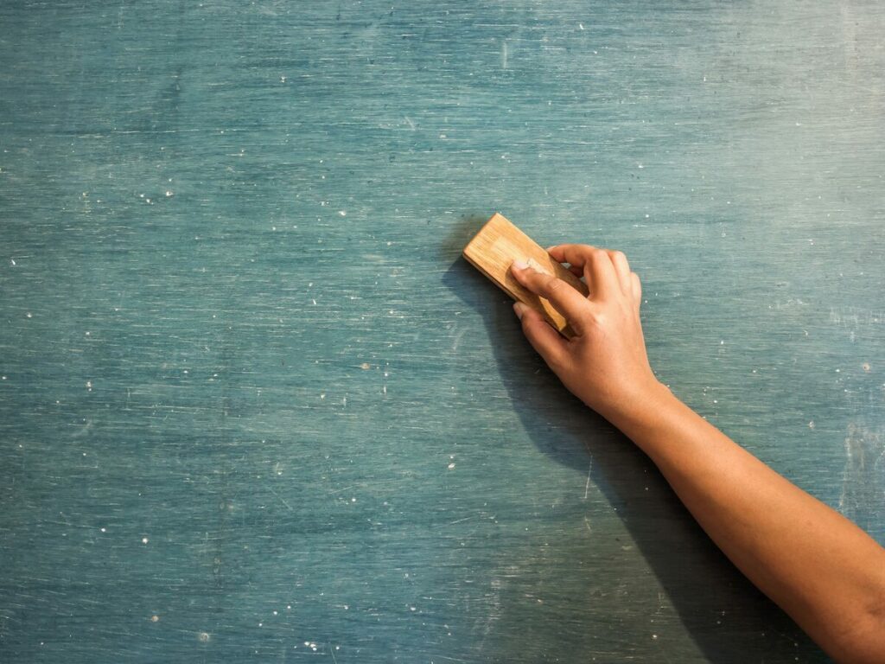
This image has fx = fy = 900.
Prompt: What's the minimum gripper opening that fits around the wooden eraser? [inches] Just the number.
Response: 1.9

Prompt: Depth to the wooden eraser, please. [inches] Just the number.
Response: 29.8

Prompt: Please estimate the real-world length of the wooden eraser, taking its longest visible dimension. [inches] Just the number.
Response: 4.6

